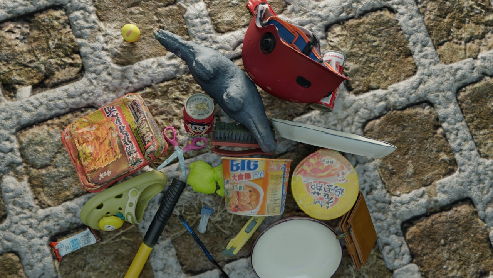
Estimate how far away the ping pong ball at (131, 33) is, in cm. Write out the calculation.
Edges: (130, 23), (130, 42)
Actual size parallel to the image plane: about 4.3 cm
Size in the image = 42 - 23 = 19 px
Focal length: about 350 px
Depth = focal length * actual size / size in the image = 350 * 4.3 / 19 = 79.2 cm
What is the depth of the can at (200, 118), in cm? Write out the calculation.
Edges: (199, 93), (199, 137)
Actual size parallel to the image plane: about 9.5 cm
Size in the image = 137 - 93 = 44 px
Depth = focal length * actual size / size in the image = 350 * 9.5 / 44 = 75.6 cm
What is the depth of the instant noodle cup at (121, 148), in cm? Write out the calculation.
Edges: (73, 164), (154, 120)
Actual size parallel to the image plane: about 19.5 cm
Size in the image = sqrt((154 - 73)^2 + (164 - 120)^2) = 92 px
Depth = focal length * actual size / size in the image = 350 * 19.5 / 92 = 74.2 cm
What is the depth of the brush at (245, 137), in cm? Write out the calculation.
Edges: (212, 147), (272, 154)
Actual size parallel to the image plane: about 13.4 cm
Size in the image = sqrt((272 - 212)^2 + (154 - 147)^2) = 60 px
Depth = focal length * actual size / size in the image = 350 * 13.4 / 60 = 78.2 cm
